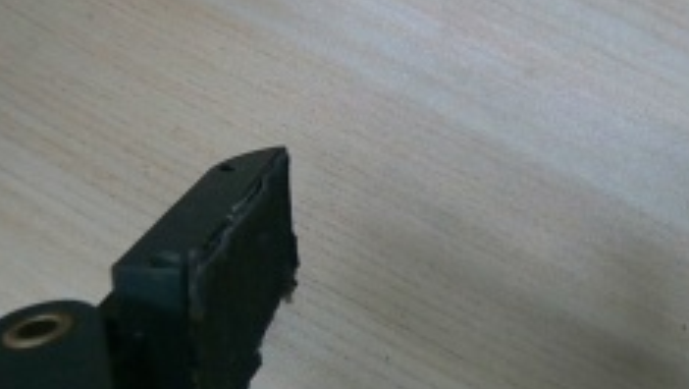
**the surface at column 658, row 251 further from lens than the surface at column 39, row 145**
no

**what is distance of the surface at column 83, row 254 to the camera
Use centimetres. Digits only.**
13.6

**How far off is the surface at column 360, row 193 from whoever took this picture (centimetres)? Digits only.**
12.8

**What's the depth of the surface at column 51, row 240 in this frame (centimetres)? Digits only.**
13.8

